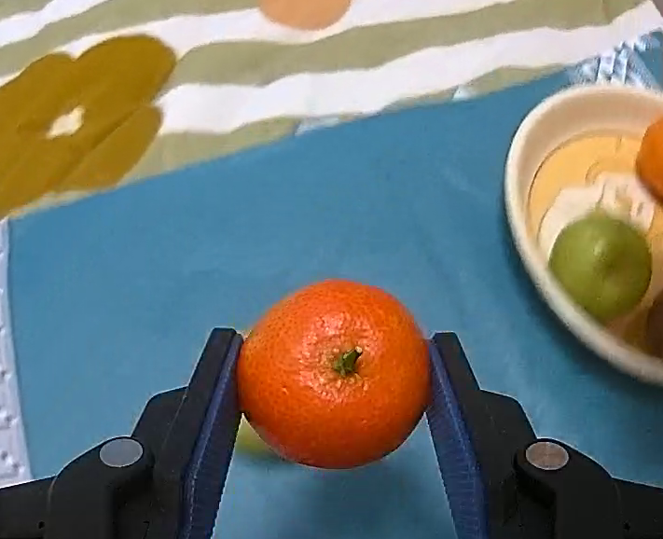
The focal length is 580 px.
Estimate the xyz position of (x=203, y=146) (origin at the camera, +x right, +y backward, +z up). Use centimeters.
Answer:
(-12.7, -54.9, 12.0)

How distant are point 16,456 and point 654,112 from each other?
417 millimetres

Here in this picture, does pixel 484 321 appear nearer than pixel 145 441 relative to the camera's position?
No

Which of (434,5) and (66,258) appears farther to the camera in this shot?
(434,5)

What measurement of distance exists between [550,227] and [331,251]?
0.12 metres

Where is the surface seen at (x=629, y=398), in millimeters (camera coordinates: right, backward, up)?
(150, -260, -69)

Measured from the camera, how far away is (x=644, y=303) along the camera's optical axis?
0.28 meters

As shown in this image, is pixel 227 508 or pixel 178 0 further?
pixel 178 0

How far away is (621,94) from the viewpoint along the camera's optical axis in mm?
320

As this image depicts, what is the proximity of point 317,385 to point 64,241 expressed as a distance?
0.25 m

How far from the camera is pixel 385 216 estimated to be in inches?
12.18

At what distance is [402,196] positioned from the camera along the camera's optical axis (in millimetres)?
316

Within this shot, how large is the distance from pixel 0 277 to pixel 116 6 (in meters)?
0.53

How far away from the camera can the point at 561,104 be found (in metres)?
0.31

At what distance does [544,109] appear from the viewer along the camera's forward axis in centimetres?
30.6

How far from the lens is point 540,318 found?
0.921 ft

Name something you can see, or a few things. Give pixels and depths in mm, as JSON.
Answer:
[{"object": "green fruit", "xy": [601, 254], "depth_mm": 240}, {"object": "bowl", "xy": [526, 160], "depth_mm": 301}, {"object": "orange mandarin", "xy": [334, 372], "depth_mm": 101}]

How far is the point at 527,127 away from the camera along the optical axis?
0.978 feet
